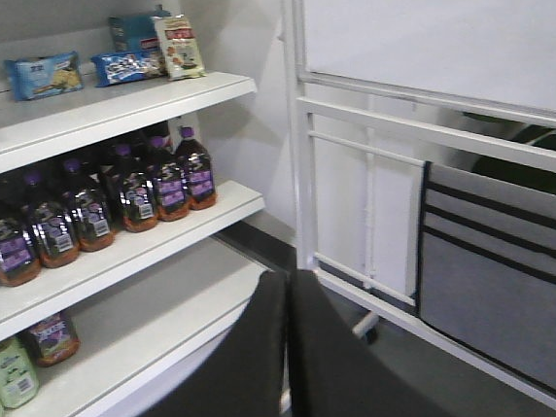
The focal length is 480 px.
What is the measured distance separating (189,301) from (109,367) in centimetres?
24.8

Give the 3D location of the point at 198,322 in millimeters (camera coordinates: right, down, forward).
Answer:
(-187, 267, 1151)

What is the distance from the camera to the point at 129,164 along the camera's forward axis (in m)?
1.036

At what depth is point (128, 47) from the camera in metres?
1.107

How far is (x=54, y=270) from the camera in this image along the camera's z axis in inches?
36.98

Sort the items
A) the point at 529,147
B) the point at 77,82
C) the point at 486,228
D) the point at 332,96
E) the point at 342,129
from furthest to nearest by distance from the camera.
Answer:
the point at 342,129, the point at 77,82, the point at 332,96, the point at 486,228, the point at 529,147

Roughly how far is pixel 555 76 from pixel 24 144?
771mm

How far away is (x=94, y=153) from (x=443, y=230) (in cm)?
75.0

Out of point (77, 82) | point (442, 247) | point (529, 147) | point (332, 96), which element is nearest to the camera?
point (529, 147)

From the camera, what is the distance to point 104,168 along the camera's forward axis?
3.413 ft

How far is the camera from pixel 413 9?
0.613m

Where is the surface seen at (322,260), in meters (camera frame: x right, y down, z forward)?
(0.092, 0.108, 1.012)

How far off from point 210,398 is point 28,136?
0.877m

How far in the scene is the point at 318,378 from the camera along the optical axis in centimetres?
6.9

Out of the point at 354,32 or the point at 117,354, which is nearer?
the point at 354,32

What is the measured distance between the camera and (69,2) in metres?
1.092

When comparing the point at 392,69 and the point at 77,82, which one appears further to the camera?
the point at 77,82

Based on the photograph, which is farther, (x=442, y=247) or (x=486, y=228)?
(x=442, y=247)

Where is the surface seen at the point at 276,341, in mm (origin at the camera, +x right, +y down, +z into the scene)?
(0, 22, 81)

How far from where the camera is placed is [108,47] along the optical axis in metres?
1.192

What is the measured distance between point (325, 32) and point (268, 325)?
2.346 ft

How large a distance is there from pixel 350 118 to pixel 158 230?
1.690 feet

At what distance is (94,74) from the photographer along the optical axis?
3.753 feet
